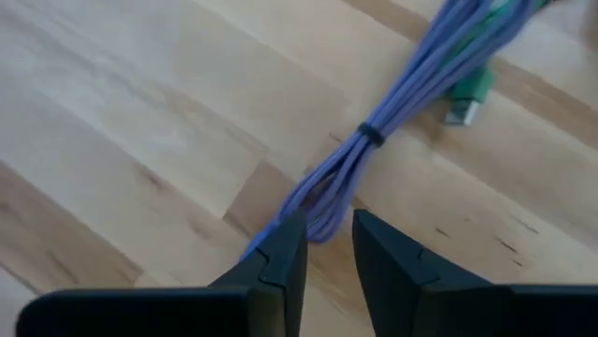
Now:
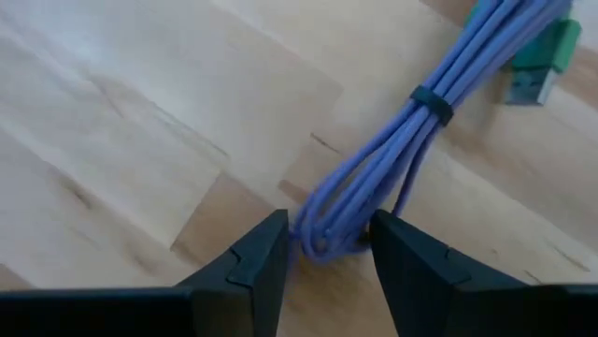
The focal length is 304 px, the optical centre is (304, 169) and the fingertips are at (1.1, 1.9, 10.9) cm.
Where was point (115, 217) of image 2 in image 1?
[181, 197]
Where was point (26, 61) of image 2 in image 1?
[114, 79]
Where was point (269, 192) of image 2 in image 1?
[297, 175]
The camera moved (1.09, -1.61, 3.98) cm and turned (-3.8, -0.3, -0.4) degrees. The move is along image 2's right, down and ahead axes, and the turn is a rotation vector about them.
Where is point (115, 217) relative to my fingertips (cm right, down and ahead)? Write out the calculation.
Match in image 1: (181, 197)
Lens distortion: small
Without the rotation = (181, 197) rotated by (3.8, 0.3, 0.4) degrees = (183, 176)
Shift in x = 183 - 115 = 68 px
Pixels from centre = 183 - 304 = -121 px
Depth = (focal length · move right - pixels from centre · move ahead) / shift = (304 · 1.09 - (-121) · 3.98) / 68 = (331.36 - (-481.58)) / 68 = 812.94 / 68 = 12.0 cm
Right of the camera = (x - centre x) · depth / focal length = (115 - 304) · 12.0 / 304 = -7.5 cm
Down from the camera = (y - centre y) · depth / focal length = (217 - 169) · 12.0 / 304 = 1.9 cm
From the fingertips = (right, down, depth) - fingertips = (-7.5, 1.9, 12.0) - (1.1, 1.9, 10.9) = (-8.6, 0.0, 1.1) cm
Between the fingers? no
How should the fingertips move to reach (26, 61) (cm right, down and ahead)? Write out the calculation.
Match in image 1: (114, 79)
Lens distortion: small
Without the rotation = (114, 79) rotated by (3.8, 0.3, 0.4) degrees = (113, 56)
Shift in x = 113 - 26 = 87 px
Pixels from centre = 113 - 304 = -191 px
Depth = (focal length · move right - pixels from centre · move ahead) / shift = (304 · 1.09 - (-191) · 3.98) / 87 = (331.36 - (-760.18)) / 87 = 1091.54 / 87 = 12.5 cm
Right of the camera ≈ -11.6 cm
Down from the camera ≈ -4.5 cm
From the fingertips = (right, down, depth) - fingertips = (-11.6, -4.5, 12.5) - (1.1, 1.9, 10.9) = (-12.7, -6.4, 1.6) cm
Between the fingers? no
